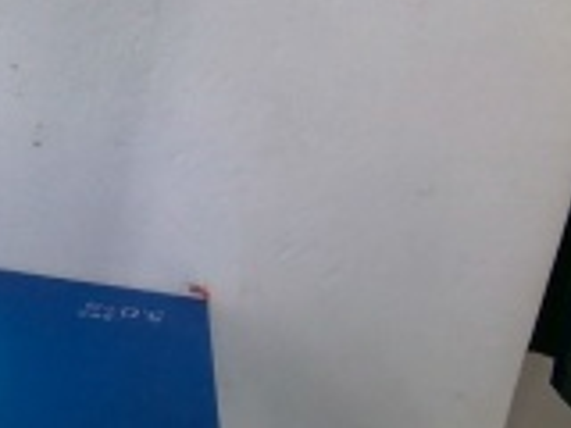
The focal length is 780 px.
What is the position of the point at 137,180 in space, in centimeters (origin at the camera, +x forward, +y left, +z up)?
(31.6, 6.2, 1.4)

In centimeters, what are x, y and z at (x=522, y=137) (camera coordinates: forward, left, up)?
(33.6, -9.4, 3.1)

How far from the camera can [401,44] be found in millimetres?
318

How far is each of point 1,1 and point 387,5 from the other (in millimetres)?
150

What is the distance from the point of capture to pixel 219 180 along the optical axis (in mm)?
321

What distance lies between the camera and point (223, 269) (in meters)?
0.33

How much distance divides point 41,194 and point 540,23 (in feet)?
0.69

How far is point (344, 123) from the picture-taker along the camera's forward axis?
1.060 feet

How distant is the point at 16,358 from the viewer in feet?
0.79

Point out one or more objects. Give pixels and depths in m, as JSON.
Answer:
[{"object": "box", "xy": [26, 397], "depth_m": 0.219}]

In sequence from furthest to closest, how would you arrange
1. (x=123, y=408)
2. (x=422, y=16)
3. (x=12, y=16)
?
(x=422, y=16)
(x=12, y=16)
(x=123, y=408)

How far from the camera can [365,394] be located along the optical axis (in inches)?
14.06

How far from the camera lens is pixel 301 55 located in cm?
31.3

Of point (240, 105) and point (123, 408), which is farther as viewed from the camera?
point (240, 105)

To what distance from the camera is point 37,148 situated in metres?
0.31

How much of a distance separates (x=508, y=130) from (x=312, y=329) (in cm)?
11.5

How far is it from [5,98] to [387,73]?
0.502 ft

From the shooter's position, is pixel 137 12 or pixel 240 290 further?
pixel 240 290
